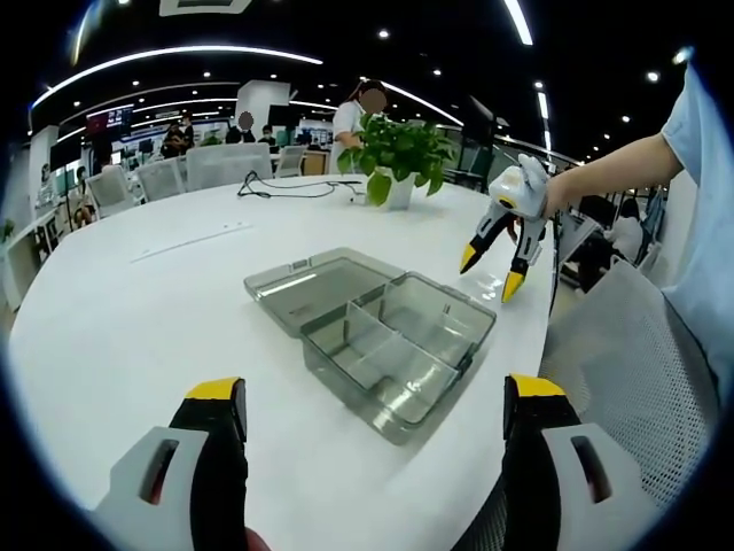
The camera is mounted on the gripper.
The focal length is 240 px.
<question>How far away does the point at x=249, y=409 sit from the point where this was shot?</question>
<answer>About 15.2 cm.</answer>
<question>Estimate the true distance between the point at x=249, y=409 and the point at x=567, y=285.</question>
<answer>About 332.9 cm.</answer>
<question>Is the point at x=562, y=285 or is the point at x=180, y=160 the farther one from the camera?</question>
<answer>The point at x=562, y=285.</answer>
